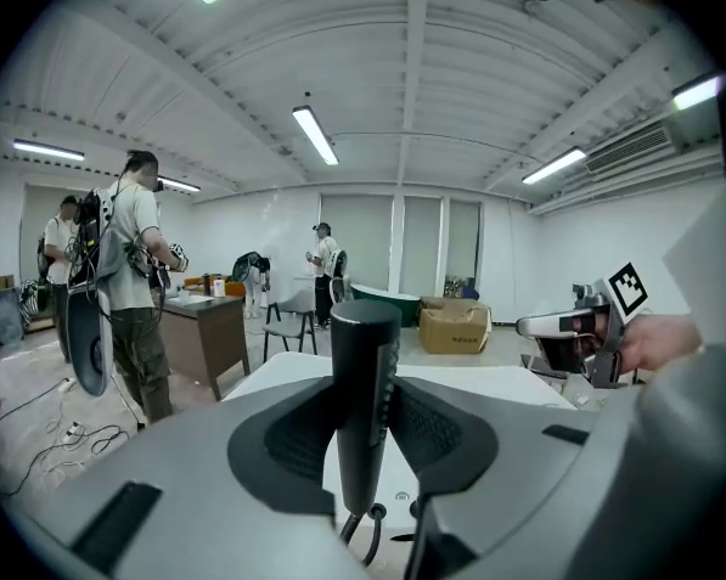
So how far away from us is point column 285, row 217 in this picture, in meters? Its depth is about 3.681 meters.
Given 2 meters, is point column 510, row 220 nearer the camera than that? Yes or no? no
